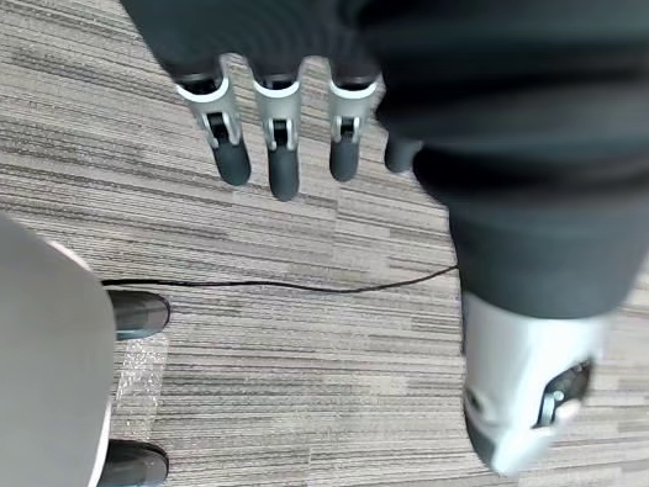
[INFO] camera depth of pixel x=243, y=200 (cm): 62
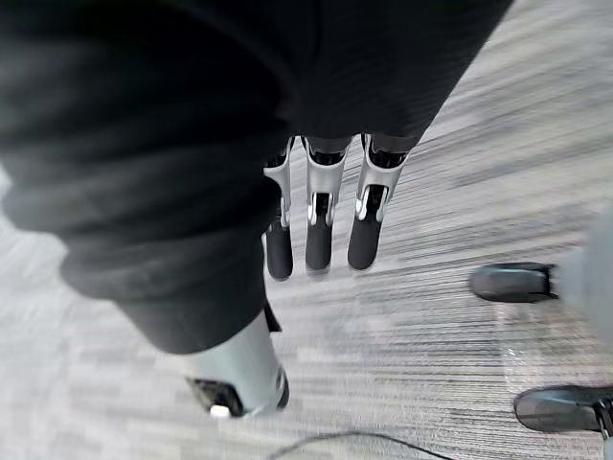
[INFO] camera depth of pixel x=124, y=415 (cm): 115
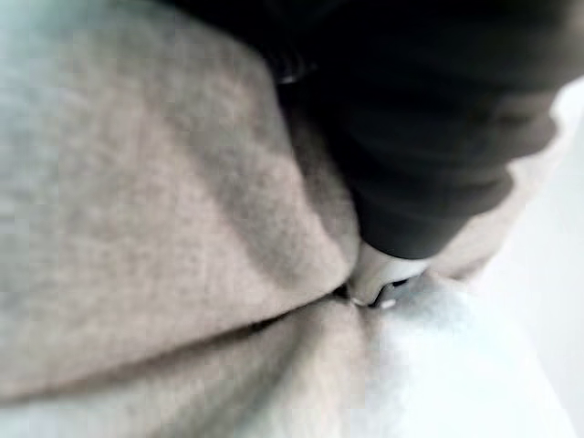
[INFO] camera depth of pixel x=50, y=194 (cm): 5
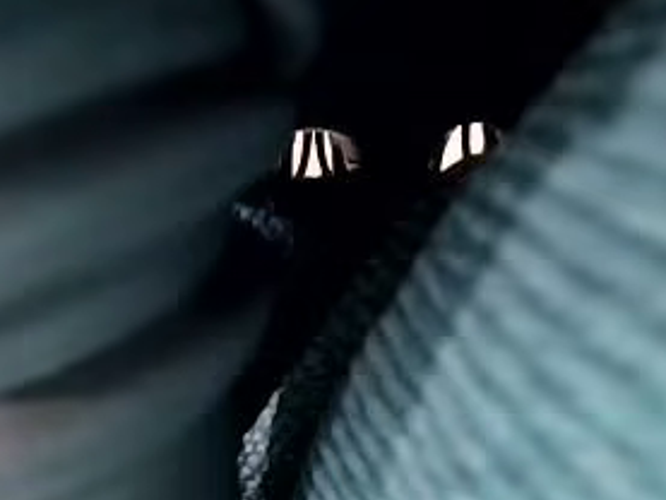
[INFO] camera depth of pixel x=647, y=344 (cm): 4
